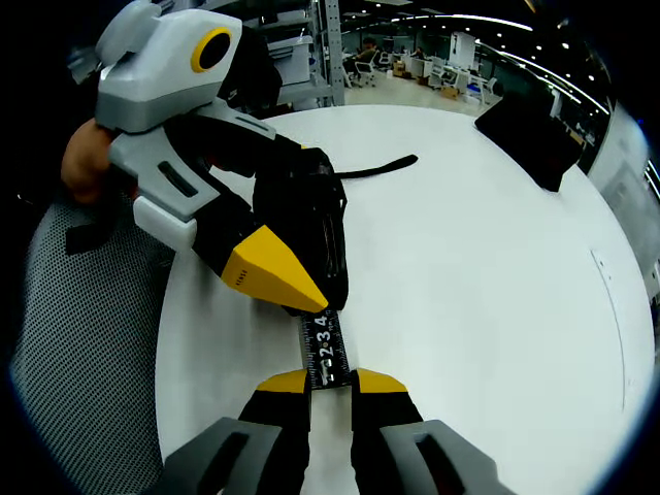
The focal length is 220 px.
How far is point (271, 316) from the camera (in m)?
0.15
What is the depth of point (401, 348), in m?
0.13
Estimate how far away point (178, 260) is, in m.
0.19
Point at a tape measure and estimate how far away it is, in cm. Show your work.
Pixel: (324, 351)
Endpoints: (303, 354), (344, 345)
Size in pixels = sqrt((344 - 303)**2 + (354 - 345)**2) = 42 px
Physical size ~ 2.3 cm
Distance = focal length * physical size / size in pixels = 220 * 2.3 / 42 = 12.0 cm
